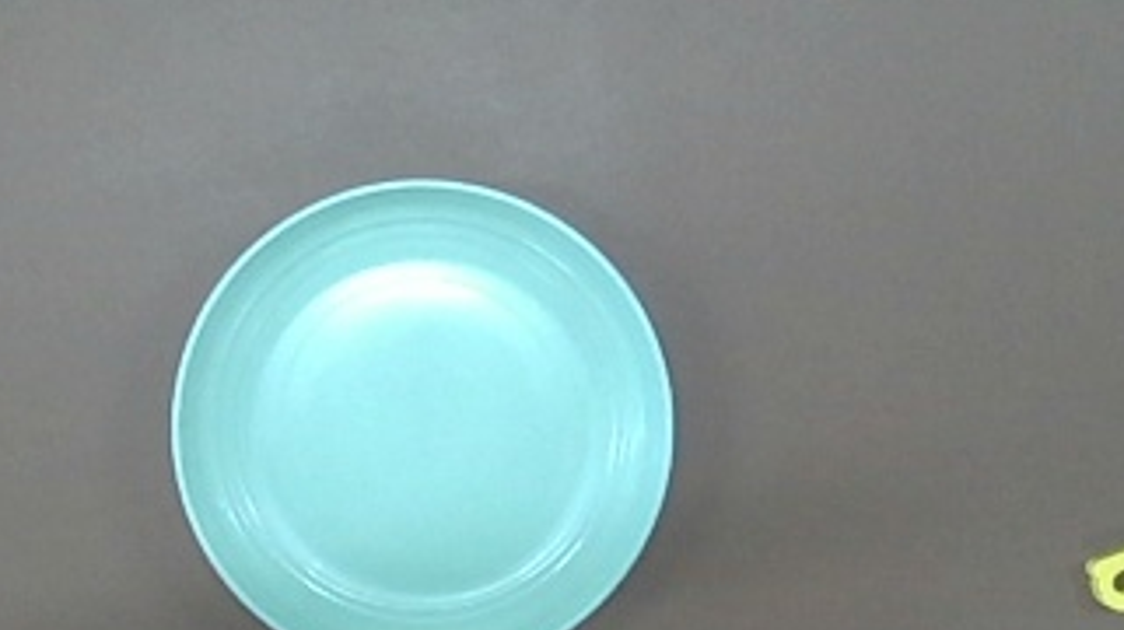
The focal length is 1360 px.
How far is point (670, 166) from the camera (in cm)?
54.9
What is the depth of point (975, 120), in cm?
54.8
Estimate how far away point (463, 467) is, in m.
0.553
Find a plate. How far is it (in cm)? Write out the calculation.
Pixel: (425, 386)
Edge pixels: (173, 428), (670, 428)
Apparent span = 670 − 173 = 497 px
Actual span ≈ 19.6 cm
Distance from the camera = focal length × actual span / apparent span = 1360 × 19.6 / 497 = 53.6 cm
